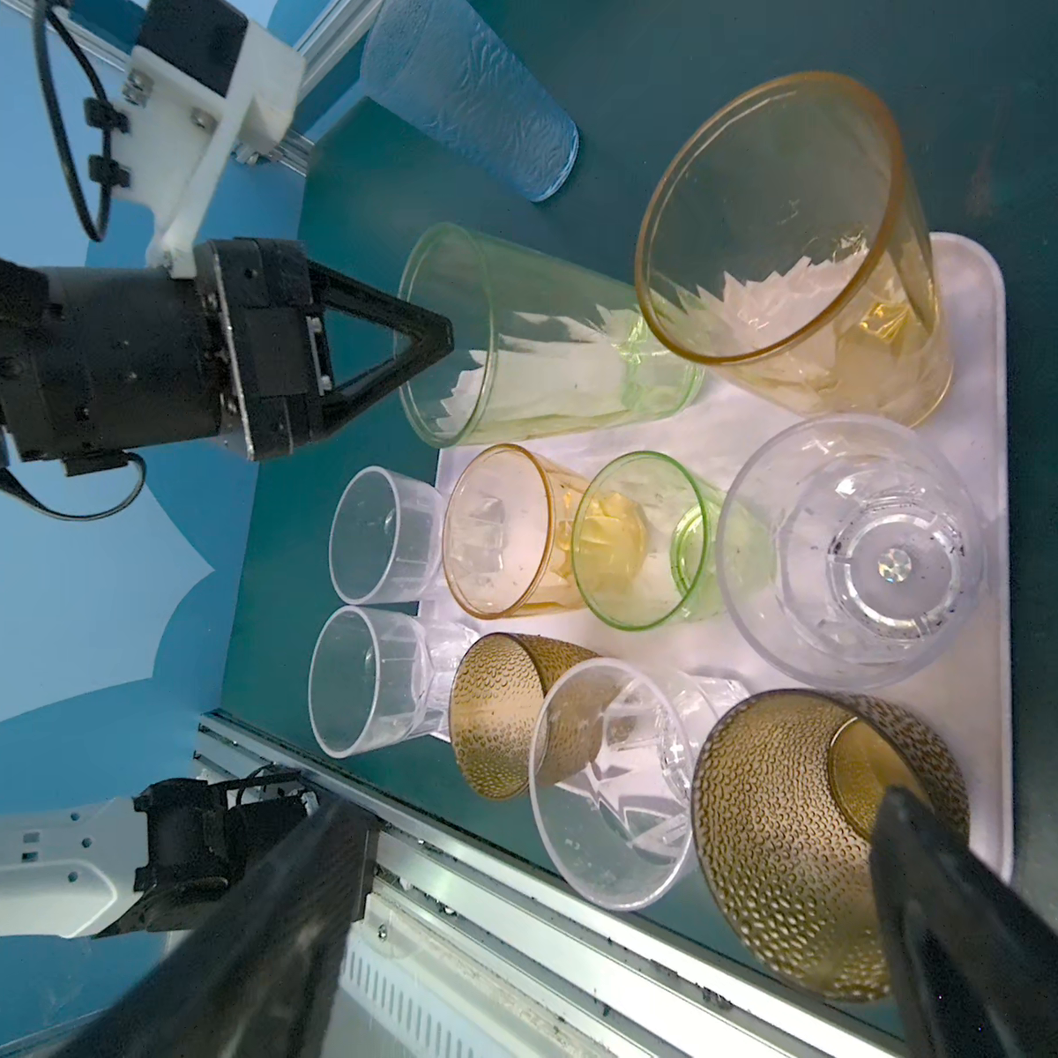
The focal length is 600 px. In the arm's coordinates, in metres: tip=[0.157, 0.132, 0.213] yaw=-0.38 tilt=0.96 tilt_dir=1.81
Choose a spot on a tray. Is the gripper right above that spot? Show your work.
Tray: at (958, 696)
Where the gripper would land: (913, 721)
Gap right in the picture: about 0.018 m
Gap up in the picture: about 0.009 m
Picture right, in the arm's axes = (cos(yaw), sin(yaw)) = (cos(-0.38), sin(-0.38)) = (0.929, -0.371)
Picture up, in the arm's axes = (-sin(yaw), cos(yaw)) = (0.371, 0.929)
Move = gap right * picture right + gap up * picture up = 0.018 * (0.929, -0.371) + 0.009 * (0.371, 0.929) = (0.020, 0.002) m
Goal = tip + move = (0.157, 0.132) + (0.020, 0.002) = (0.177, 0.134) m
Length of the move = sqrt(0.020^2 + 0.002^2) = 0.02010 m
Lined up (within 0.02 m)? 0.02010 >= 0.02, so no
